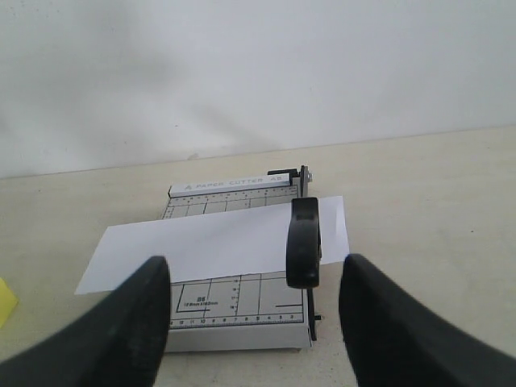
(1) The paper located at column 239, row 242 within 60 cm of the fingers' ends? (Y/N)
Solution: Y
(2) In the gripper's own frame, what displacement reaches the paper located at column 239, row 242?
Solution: 1.6 cm left / 14.9 cm down / 28.3 cm forward
